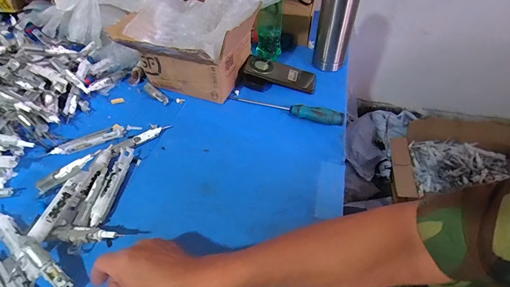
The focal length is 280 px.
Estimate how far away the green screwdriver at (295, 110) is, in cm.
58.0
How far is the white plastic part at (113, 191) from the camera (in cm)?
46.0
